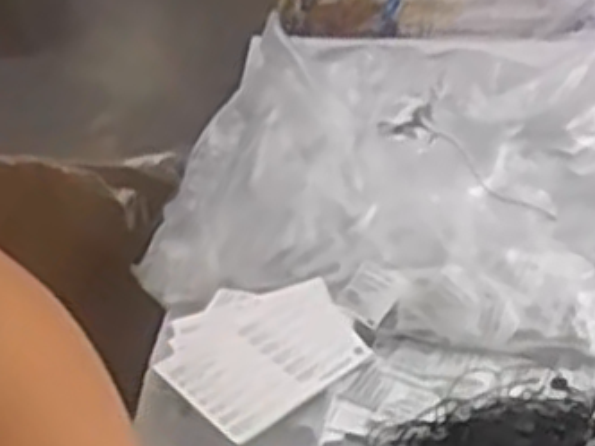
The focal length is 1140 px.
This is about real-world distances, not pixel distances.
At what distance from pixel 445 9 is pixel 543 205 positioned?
1.411 feet

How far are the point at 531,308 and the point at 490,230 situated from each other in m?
0.086

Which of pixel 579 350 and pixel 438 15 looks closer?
pixel 579 350

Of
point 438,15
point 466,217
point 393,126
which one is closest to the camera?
point 466,217

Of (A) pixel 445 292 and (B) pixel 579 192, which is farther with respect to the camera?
(B) pixel 579 192

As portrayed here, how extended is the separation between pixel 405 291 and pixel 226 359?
5.00 inches

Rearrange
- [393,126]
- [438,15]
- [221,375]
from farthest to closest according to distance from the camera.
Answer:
[438,15], [393,126], [221,375]

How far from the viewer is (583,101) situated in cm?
91.4

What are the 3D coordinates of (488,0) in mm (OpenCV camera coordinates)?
(204, -239, 1209)

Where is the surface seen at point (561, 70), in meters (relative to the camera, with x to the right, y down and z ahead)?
(0.220, -0.127, 0.934)

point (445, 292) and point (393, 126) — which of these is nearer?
point (445, 292)

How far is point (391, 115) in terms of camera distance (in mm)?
913

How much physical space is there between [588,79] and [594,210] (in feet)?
0.462

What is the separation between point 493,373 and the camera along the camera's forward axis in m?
0.732

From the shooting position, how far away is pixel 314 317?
742 millimetres

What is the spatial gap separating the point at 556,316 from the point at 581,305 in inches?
0.88

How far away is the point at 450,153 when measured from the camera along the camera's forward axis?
82.3 cm

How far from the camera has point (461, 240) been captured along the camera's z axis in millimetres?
771

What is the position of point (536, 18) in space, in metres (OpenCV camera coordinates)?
(0.246, -0.211, 1.158)

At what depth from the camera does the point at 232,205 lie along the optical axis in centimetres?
85.8

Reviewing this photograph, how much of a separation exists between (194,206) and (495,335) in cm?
25.1

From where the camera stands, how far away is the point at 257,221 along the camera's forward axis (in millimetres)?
844

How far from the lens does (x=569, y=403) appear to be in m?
0.712
